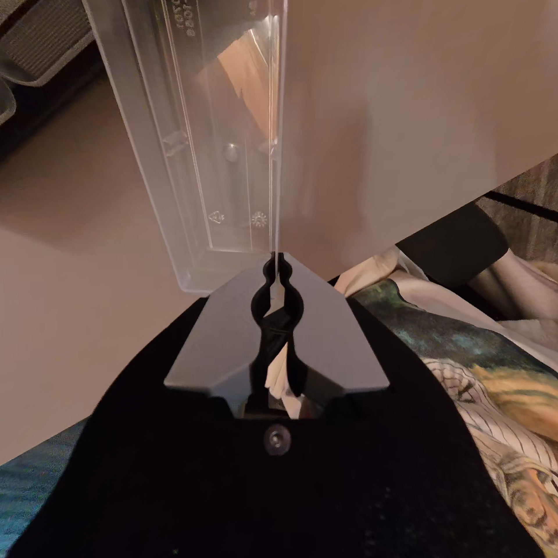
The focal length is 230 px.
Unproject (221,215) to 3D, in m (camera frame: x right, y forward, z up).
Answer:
(-0.047, 0.191, 0.052)

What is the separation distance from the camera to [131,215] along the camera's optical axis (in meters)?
0.192

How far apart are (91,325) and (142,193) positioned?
6.46 inches

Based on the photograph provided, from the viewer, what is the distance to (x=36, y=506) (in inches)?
93.71

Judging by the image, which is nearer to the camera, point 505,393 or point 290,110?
point 290,110

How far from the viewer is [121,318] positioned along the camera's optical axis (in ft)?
0.824

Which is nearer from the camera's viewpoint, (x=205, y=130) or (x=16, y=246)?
(x=205, y=130)

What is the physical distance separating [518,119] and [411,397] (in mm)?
269

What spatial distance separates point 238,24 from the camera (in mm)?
130

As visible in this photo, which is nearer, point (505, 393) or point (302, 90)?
point (302, 90)

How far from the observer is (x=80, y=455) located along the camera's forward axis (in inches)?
1.99

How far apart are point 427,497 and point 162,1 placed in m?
0.218

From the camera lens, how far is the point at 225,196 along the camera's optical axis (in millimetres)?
184

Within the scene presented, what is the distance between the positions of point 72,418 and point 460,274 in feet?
2.002

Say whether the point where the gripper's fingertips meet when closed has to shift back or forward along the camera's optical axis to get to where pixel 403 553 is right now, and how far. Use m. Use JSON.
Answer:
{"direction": "back", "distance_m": 0.116}

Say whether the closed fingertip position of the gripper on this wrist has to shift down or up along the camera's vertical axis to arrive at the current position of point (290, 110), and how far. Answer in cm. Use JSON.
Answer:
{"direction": "up", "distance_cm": 10.5}

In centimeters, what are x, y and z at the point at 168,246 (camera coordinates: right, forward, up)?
(-7.5, 15.8, 2.2)

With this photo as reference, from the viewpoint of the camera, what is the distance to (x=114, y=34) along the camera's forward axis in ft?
0.345

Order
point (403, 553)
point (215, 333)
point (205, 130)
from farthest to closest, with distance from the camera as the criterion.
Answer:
point (205, 130) → point (215, 333) → point (403, 553)

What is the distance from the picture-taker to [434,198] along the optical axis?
22.7cm

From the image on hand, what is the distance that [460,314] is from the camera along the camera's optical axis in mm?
324

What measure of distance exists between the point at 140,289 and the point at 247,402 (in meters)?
0.404

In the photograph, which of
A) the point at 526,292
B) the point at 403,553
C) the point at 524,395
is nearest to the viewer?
the point at 403,553

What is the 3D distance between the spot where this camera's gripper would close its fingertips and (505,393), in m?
0.279

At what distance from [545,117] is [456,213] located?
0.325ft

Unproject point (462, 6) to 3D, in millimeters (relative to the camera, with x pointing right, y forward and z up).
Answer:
(117, 149, 173)

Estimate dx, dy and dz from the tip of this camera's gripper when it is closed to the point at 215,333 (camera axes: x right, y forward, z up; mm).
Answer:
(-22, -72, -33)
